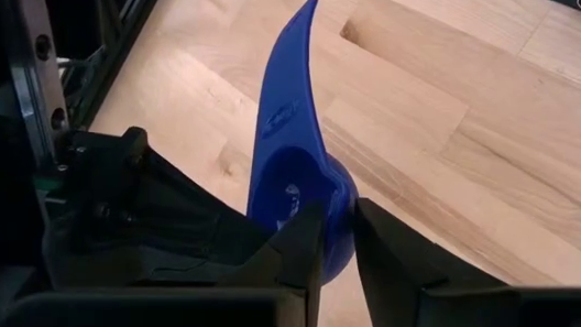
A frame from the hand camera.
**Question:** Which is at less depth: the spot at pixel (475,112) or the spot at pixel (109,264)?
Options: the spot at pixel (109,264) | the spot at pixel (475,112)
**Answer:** the spot at pixel (109,264)

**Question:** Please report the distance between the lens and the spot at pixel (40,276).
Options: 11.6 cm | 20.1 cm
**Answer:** 11.6 cm

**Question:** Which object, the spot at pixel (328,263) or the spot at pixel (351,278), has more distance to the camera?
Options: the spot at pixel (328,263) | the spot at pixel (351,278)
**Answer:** the spot at pixel (351,278)

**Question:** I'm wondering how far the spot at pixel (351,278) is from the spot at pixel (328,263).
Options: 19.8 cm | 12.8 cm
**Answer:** 19.8 cm

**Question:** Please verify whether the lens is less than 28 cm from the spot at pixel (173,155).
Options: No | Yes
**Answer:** No

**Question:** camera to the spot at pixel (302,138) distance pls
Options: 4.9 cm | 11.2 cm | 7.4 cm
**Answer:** 11.2 cm

